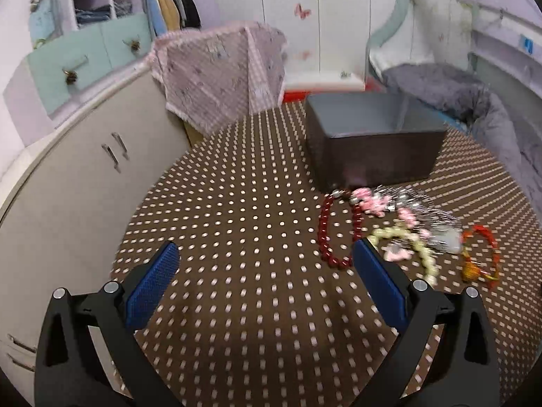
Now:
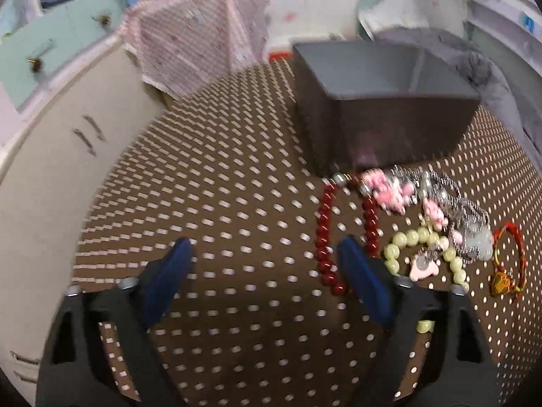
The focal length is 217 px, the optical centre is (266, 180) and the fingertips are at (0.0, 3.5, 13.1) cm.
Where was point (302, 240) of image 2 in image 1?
[308, 233]
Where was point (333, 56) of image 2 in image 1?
[335, 103]
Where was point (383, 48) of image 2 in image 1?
[376, 96]
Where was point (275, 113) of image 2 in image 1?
[289, 146]
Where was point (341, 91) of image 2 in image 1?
[337, 131]
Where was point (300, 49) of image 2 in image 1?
[308, 98]
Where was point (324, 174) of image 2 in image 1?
[326, 191]
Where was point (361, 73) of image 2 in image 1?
[356, 117]
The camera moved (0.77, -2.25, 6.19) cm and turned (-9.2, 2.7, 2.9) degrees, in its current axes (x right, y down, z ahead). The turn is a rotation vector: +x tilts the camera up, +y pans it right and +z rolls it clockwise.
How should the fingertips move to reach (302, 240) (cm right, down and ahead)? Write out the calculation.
In image 1: (308, 233)
Lens distortion: small
Without the rotation = (308, 233) rotated by (9.2, -2.7, -2.9) degrees = (298, 195)
Parallax in y = 195 - 240 = -45 px
Pixels from centre = 195 - 180 = 15 px
Depth = (focal length · move down - pixels from centre · move ahead) / parallax = (217 · (-2.25) - 15 · 6.19) / (-45) = (-488.25 - 92.85) / (-45) = -581.1 / (-45) = 12.9 cm
Right of the camera ≈ 2.3 cm
Down from the camera ≈ 3.7 cm
Offset = (right, down, depth) - fingertips = (2.3, 3.7, 12.9) - (0.0, 3.5, 13.1) = (2.3, 0.2, -0.2) cm
Is that point where the fingertips would close? maybe
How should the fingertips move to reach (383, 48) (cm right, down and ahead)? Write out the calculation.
In image 1: (376, 96)
Lens distortion: too large to triangulate
Depth by eye ≈ 15.0 cm
Right of the camera ≈ 10.8 cm
Down from the camera ≈ -12.1 cm
Offset = (right, down, depth) - fingertips = (10.8, -12.1, 15.0) - (0.0, 3.5, 13.1) = (10.8, -15.6, 1.9) cm
Is that point where the fingertips would close? no
